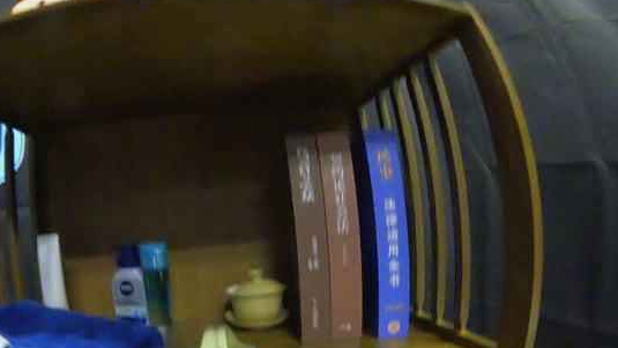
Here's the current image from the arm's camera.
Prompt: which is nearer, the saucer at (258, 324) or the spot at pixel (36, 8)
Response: The spot at pixel (36, 8).

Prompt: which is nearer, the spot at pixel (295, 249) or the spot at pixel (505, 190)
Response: The spot at pixel (505, 190).

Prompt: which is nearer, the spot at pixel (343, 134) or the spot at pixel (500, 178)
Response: The spot at pixel (500, 178).

